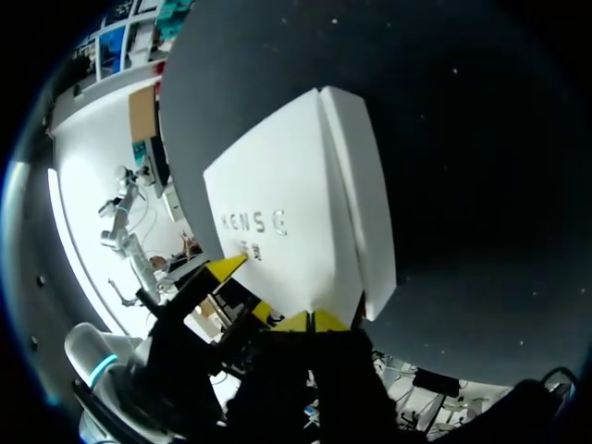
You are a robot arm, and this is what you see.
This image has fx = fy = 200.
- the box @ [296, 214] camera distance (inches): 4.2
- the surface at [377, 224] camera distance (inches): 4.2
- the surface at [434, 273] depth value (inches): 4.5
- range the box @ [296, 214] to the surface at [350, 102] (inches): 2.7
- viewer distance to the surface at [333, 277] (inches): 3.9
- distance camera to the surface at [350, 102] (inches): 3.2
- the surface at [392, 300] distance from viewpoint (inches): 6.0
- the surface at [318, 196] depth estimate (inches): 3.6
